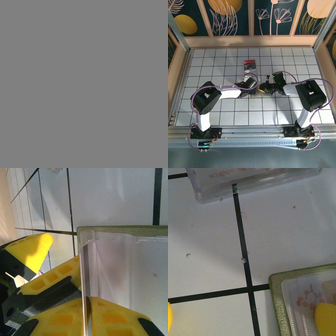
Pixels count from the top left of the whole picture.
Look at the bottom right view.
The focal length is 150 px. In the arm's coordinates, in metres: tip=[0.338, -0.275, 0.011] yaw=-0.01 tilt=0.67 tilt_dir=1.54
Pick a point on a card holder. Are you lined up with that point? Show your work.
Card holder: at (304, 291)
Spot straight below the gripper: (243, 308)
Error right in the image ≈ 0.042 m
Error up in the image ≈ 0.012 m
Image right, in the arm's axes = (cos(yaw), sin(yaw)) = (cos(-0.01), sin(-0.01)) = (1.000, -0.010)
Image up, in the arm's axes = (-sin(yaw), cos(yaw)) = (0.010, 1.000)
Move = error right · image right + error up · image up = 0.042 · (1.000, -0.010) + 0.012 · (0.010, 1.000) = (0.042, 0.012) m
Target = tip + move = (0.338, -0.275) + (0.042, 0.012) = (0.380, -0.263) m
Distance to move = √(0.042² + 0.012²) = 0.044 m
Lined up (within 0.02 m)? 0.044 ≥ 0.02, so no
